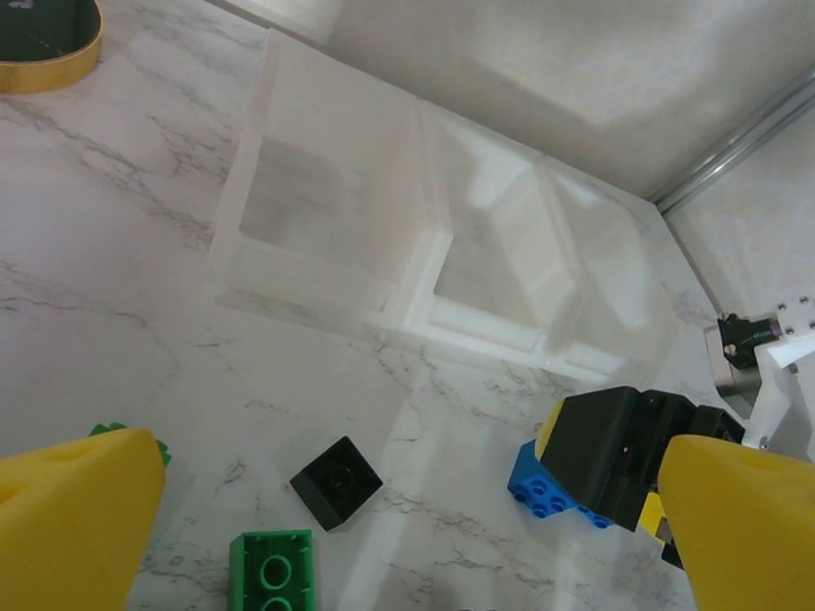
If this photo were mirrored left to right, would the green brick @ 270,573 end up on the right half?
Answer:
yes
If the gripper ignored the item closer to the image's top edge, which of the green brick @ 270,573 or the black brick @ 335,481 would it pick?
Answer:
the green brick
